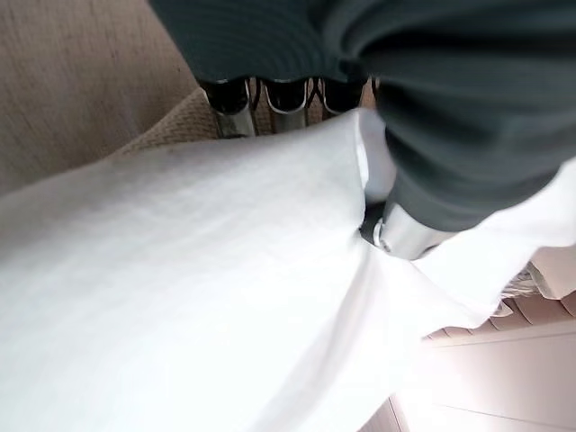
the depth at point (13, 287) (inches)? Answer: 3.8 inches
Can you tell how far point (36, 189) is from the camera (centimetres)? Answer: 10.8 centimetres
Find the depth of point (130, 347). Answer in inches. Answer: 4.3 inches
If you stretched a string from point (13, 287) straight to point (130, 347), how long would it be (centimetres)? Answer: 4.4 centimetres
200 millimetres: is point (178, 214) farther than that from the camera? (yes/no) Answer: No
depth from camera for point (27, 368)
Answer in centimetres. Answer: 9.5 centimetres
